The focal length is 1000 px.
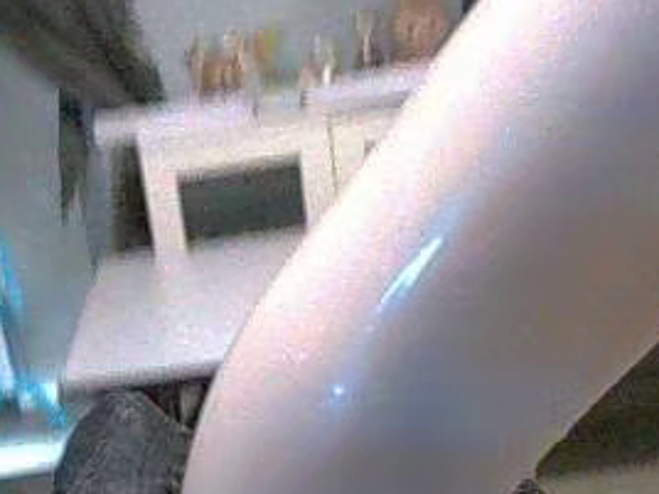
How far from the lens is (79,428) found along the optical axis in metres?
0.08

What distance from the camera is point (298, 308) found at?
0.220ft

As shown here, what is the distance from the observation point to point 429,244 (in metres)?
0.07

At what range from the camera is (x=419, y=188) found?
66mm

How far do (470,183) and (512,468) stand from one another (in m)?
0.02

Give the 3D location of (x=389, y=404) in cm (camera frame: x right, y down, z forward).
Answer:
(0.4, 1.0, 6.4)

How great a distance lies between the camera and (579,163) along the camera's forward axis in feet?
0.21

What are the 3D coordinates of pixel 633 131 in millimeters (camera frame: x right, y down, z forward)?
(18, -7, 65)

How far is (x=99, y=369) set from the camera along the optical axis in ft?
3.14

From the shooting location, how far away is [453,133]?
6.6cm

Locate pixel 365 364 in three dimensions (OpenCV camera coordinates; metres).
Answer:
(0.002, 0.008, 0.064)

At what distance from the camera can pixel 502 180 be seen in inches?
2.55

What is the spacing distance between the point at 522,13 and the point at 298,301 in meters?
0.02

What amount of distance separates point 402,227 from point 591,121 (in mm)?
13

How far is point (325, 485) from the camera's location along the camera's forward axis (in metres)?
0.06
